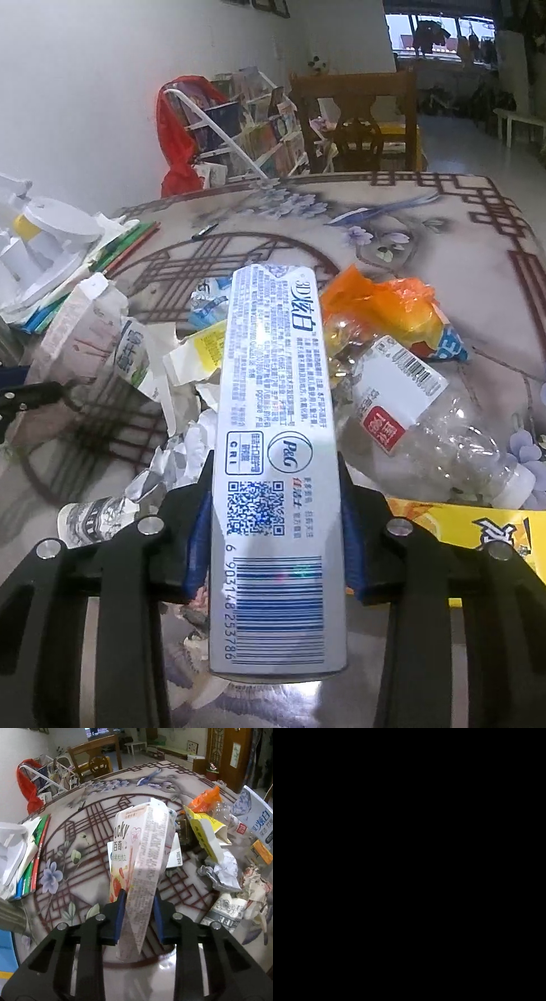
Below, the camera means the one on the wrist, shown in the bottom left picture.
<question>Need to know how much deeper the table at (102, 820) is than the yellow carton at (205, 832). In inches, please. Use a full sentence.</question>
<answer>The distance from the camera to the table at (102, 820) minus the distance to the yellow carton at (205, 832) comes out to 6.7 inches.</answer>
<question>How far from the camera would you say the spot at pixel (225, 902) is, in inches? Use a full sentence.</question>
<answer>The estimated depth of the spot at pixel (225, 902) from the camera is 5.3 inches.</answer>
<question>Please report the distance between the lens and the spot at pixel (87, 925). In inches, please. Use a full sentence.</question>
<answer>Measured from the camera, the spot at pixel (87, 925) is 2.7 inches away.</answer>
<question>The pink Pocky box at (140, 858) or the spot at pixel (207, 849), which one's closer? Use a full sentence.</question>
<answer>Between the pink Pocky box at (140, 858) and the spot at pixel (207, 849), the nearer to the camera turns out to be the pink Pocky box at (140, 858).</answer>
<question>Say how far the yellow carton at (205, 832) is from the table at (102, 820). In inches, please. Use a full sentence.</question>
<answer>The actual distance between the yellow carton at (205, 832) and the table at (102, 820) is close to 9.9 inches.</answer>
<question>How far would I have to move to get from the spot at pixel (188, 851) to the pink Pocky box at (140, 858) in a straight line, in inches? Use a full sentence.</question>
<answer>Going straight from the spot at pixel (188, 851) to the pink Pocky box at (140, 858) covers 6.3 inches.</answer>
